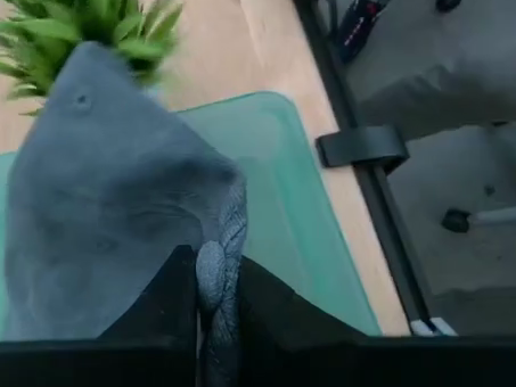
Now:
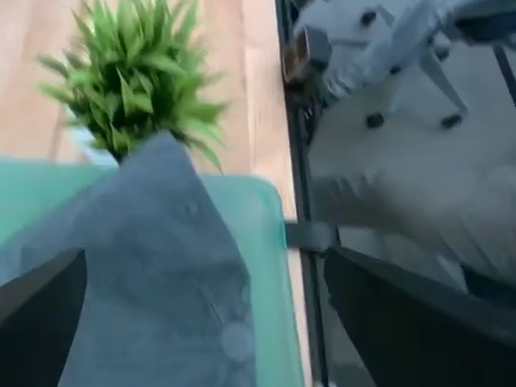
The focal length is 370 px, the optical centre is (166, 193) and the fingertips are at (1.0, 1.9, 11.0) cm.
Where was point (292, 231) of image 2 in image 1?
[332, 146]
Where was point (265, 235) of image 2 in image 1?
[290, 158]
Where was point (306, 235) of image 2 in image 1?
[358, 146]
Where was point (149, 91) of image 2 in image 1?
[75, 18]
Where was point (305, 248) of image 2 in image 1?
[359, 162]
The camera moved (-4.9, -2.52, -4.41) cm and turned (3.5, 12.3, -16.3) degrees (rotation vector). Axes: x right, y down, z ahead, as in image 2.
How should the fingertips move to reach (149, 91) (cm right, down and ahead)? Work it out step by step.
Match in image 1: (75, 18)
Lens distortion: small
Corrected for the turn = (75, 18) rotated by (-3.5, -12.3, 16.3) degrees = (44, 4)
Parallax in x = 44 - 149 = -105 px
Pixels from centre = 44 - 166 = -122 px
Depth = (focal length × move right - pixels from centre × move ahead) / parallax = (370 × (-4.9) - (-122) × (-4.41)) / (-105) = (-1813 - 538.02) / (-105) = -2351.02 / (-105) = 22.4 cm
Right of the camera = (x - centre x) × depth / focal length = (149 - 166) × 22.4 / 370 = -1.0 cm
Down from the camera = (y - centre y) × depth / focal length = (91 - 193) × 22.4 / 370 = -6.2 cm
Offset = (right, down, depth) - fingertips = (-1.0, -6.2, 22.4) - (1.0, 1.9, 11.0) = (-2.0, -8.1, 11.4) cm
Between the fingers? no
